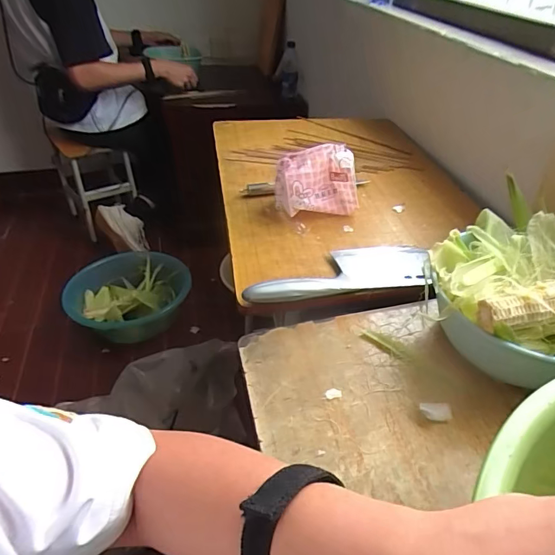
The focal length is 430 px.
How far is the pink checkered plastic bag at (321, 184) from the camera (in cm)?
54.5
